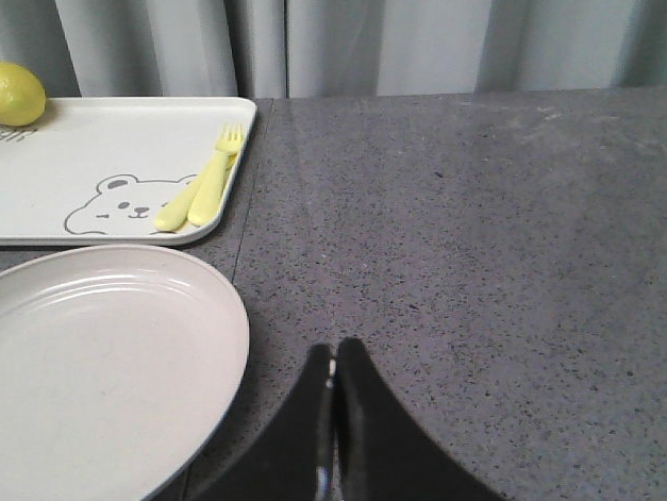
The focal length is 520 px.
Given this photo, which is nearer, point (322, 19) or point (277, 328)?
point (277, 328)

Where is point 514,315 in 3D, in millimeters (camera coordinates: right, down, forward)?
(115, 41, 337)

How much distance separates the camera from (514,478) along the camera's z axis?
0.253 meters

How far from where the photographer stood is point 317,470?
6.9 centimetres

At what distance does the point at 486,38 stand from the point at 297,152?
268 millimetres

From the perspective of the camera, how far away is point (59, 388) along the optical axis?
0.301 meters

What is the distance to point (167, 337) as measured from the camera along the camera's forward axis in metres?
0.327

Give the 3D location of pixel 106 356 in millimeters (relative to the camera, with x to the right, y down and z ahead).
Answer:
(-136, 64, 318)

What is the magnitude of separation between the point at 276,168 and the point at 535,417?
31.5 centimetres

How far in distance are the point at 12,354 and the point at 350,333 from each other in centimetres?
20.6

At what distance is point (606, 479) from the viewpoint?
0.252 m

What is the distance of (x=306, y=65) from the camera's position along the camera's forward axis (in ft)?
2.019

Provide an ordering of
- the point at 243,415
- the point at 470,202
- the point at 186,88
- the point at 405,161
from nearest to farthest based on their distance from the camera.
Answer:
1. the point at 243,415
2. the point at 470,202
3. the point at 405,161
4. the point at 186,88

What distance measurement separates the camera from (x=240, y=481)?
0.218 ft

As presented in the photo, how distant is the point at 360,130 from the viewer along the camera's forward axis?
55.6 cm

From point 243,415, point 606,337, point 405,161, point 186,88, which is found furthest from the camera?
point 186,88

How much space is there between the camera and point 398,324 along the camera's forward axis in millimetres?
332

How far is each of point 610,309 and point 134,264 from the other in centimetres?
31.5

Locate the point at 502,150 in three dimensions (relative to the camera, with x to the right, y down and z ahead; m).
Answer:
(0.165, -0.098, 0.512)

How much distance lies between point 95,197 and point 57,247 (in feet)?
0.219

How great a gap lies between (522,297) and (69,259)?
0.999 ft

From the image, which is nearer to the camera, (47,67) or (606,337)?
(606,337)

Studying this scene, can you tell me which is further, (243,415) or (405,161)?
(405,161)
